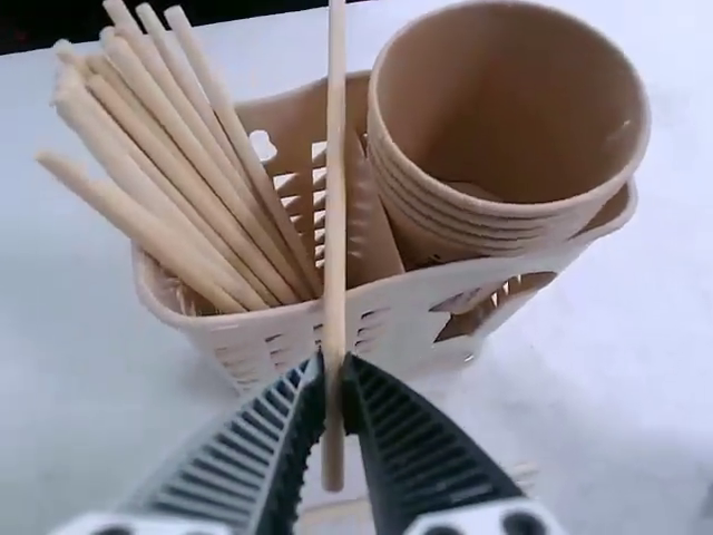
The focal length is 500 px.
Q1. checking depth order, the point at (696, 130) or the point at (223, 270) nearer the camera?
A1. The point at (223, 270).

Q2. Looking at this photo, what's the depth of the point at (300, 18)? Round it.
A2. 39 cm.

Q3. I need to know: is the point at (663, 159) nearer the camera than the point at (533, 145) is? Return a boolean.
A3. False

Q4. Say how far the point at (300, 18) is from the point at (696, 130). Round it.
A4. 31 cm.

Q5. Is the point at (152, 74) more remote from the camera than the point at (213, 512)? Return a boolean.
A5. True

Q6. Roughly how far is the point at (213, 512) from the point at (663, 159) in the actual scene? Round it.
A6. 38 cm.

